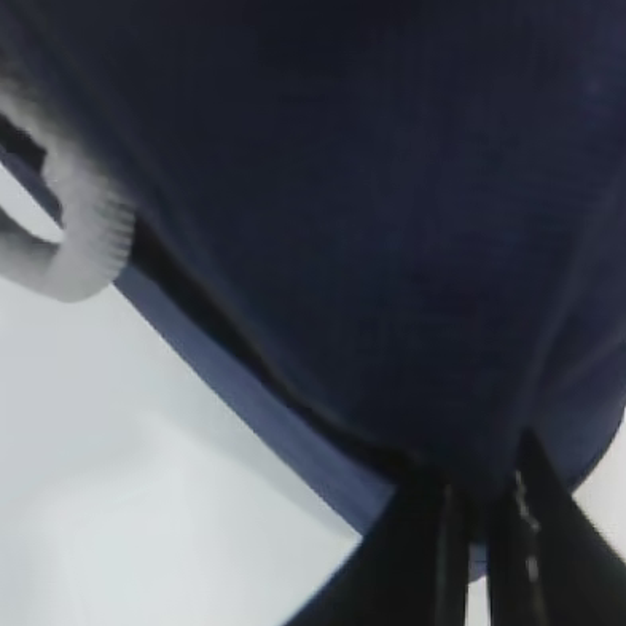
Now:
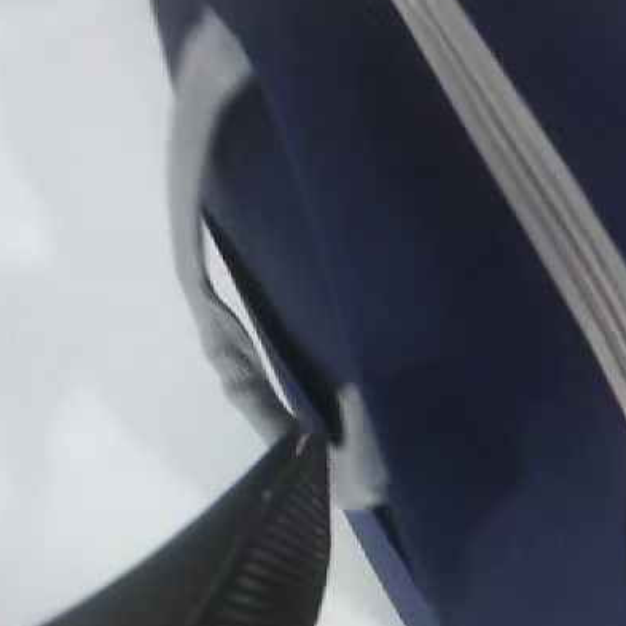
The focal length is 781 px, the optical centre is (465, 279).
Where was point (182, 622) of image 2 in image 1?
on the gripper
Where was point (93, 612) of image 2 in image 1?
on the gripper
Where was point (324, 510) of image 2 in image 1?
on the gripper
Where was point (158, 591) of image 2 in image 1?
on the gripper
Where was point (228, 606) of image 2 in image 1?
on the gripper
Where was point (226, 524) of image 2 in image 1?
on the gripper
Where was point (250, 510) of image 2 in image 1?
on the gripper
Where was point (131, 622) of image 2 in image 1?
on the gripper
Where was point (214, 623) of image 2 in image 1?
on the gripper
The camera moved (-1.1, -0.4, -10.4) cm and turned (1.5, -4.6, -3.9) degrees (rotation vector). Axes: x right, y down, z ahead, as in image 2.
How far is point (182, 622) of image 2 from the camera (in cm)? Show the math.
Same point in image 1: it moves with the camera, so can't triangulate
Depth ≈ 7.0 cm
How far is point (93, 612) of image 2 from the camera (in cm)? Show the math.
Same point in image 1: it moves with the camera, so can't triangulate
Depth ≈ 7.2 cm
